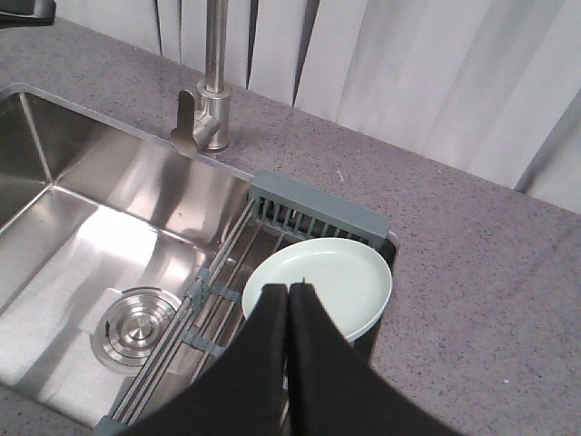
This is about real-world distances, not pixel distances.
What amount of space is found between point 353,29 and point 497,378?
45.3cm

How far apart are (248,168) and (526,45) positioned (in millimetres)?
377

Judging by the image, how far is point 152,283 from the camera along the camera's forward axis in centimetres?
70.3

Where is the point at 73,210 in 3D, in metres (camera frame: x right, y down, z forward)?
(-0.368, 0.010, 0.763)

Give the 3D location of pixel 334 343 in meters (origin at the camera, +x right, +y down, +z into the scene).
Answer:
(0.008, 0.027, 0.086)

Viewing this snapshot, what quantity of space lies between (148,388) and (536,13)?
0.588 meters

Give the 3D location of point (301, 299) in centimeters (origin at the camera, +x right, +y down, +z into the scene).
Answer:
(0.2, 2.2, 10.5)

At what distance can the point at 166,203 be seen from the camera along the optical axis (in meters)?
0.710

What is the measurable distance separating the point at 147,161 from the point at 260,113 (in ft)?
0.608

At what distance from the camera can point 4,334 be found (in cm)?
62.1

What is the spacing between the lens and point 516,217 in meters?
0.642

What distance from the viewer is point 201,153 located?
2.038ft

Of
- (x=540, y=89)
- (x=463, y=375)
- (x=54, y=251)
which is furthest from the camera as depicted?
(x=54, y=251)

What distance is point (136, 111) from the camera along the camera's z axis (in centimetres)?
65.6

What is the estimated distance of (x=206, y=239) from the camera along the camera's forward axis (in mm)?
734

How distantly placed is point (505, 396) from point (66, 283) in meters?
0.605

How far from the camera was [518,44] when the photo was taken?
1.800ft

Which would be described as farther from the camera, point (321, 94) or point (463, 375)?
point (321, 94)

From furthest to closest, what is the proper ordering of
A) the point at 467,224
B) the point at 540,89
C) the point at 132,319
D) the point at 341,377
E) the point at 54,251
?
the point at 54,251 → the point at 132,319 → the point at 467,224 → the point at 540,89 → the point at 341,377

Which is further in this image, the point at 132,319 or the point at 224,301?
the point at 132,319

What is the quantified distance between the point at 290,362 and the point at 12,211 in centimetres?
78.1

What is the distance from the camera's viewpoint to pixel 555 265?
1.947 ft

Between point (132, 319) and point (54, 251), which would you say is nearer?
point (132, 319)
